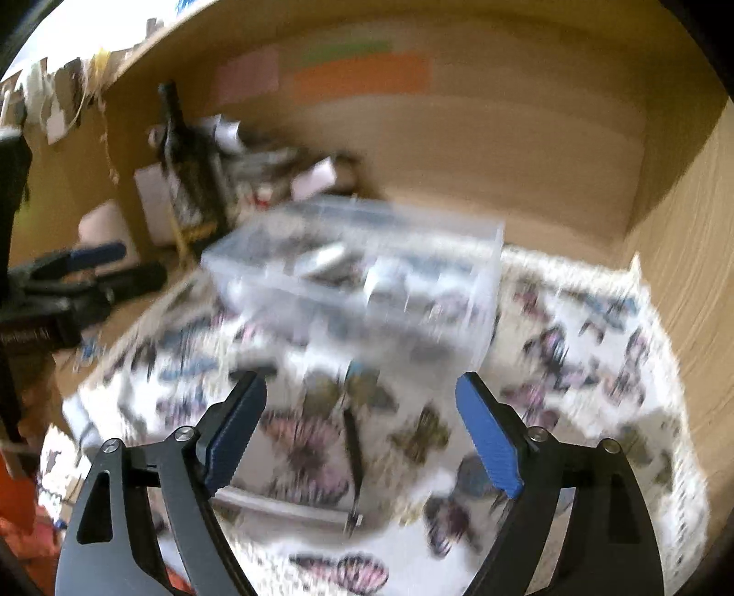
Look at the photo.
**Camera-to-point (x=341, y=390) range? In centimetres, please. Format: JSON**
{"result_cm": 21.0}

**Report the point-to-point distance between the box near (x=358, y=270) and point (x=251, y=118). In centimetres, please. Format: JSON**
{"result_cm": 35.5}

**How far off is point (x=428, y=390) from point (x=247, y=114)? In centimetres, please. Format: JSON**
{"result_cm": 51.0}

